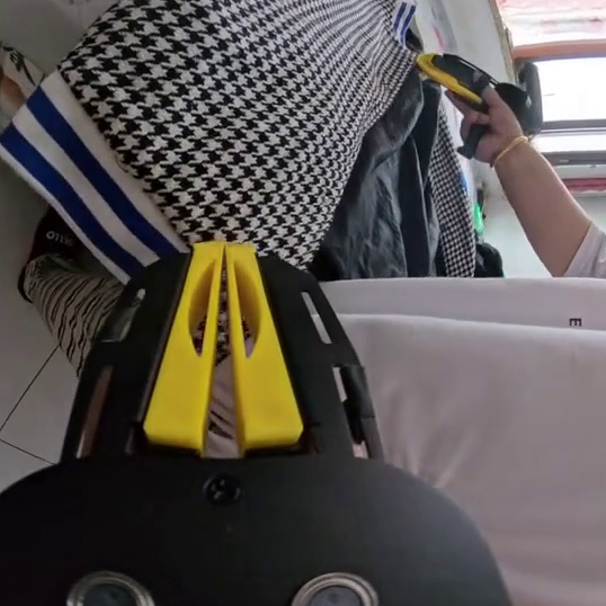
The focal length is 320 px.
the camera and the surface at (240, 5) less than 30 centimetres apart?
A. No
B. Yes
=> B.
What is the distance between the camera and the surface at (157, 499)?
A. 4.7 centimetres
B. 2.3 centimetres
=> A.
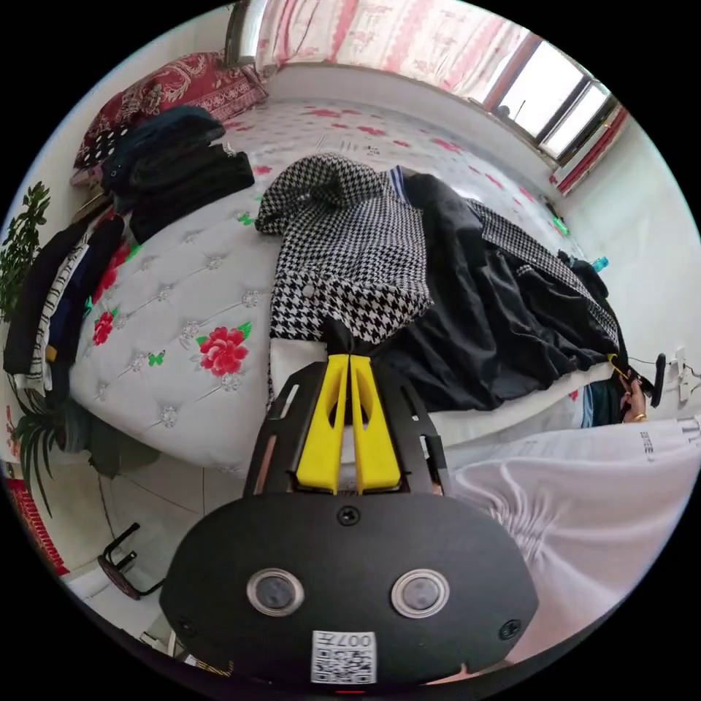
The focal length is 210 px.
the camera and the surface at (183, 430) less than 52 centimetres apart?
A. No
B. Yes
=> B.
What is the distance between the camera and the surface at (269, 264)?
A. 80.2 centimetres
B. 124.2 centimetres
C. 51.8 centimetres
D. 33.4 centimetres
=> D.
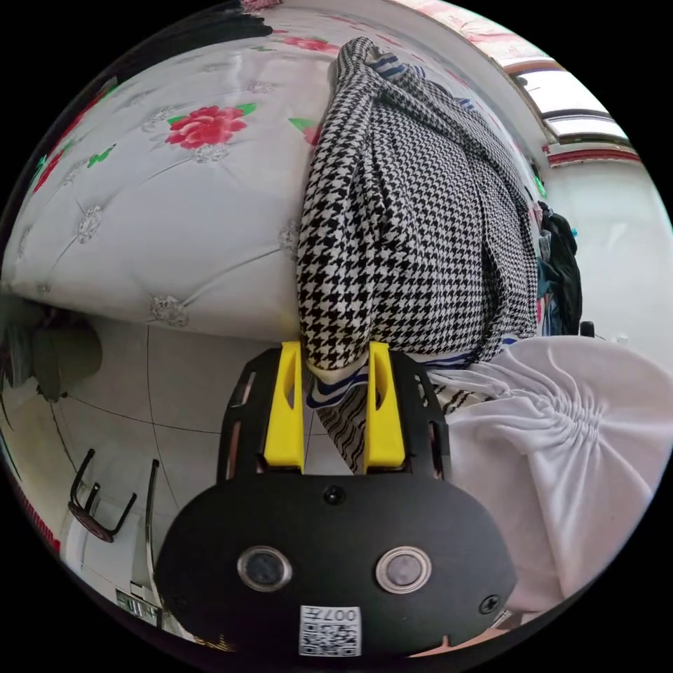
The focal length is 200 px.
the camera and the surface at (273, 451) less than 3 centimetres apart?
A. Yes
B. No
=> B.
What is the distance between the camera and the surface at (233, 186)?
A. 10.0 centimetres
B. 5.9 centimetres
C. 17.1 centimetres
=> A.
